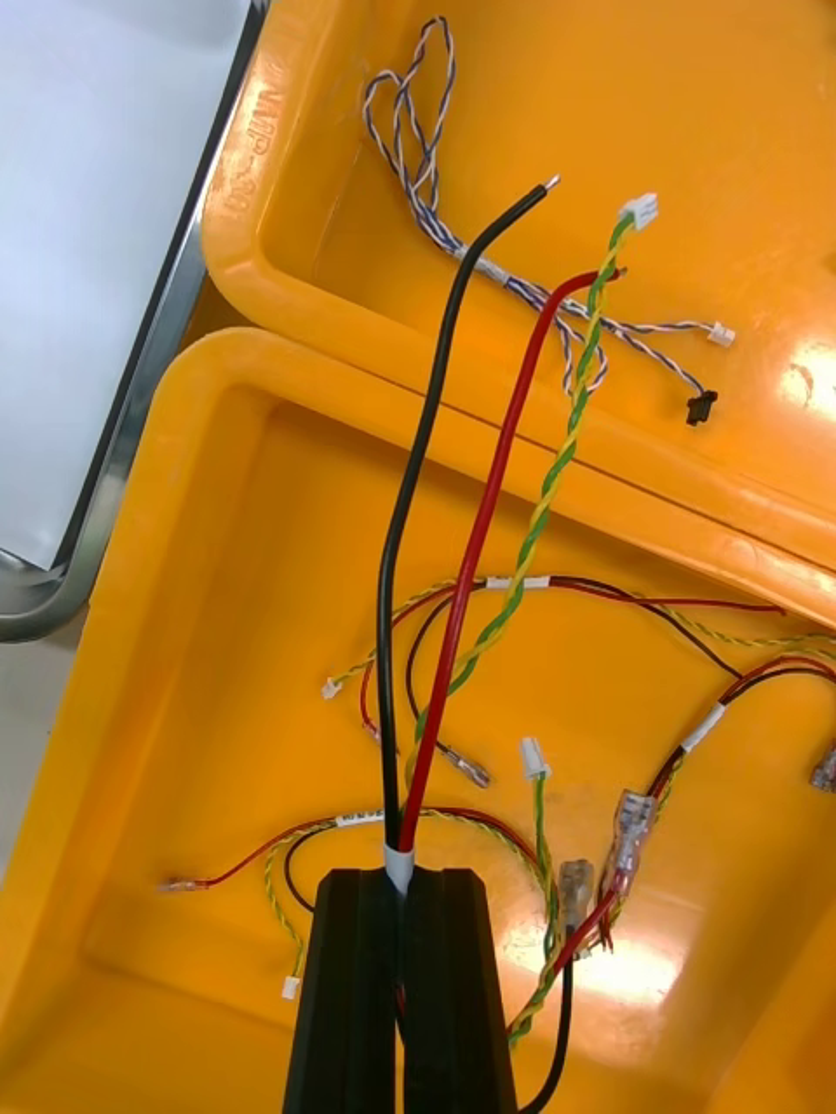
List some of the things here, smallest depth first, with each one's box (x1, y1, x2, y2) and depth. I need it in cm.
orange plastic tray: [204, 0, 836, 569]; 22.9 cm
twisted blue white cable: [362, 16, 735, 395]; 23.5 cm
metal tray: [0, 0, 268, 642]; 24.6 cm
orange plastic tray: [0, 329, 836, 1114]; 28.2 cm

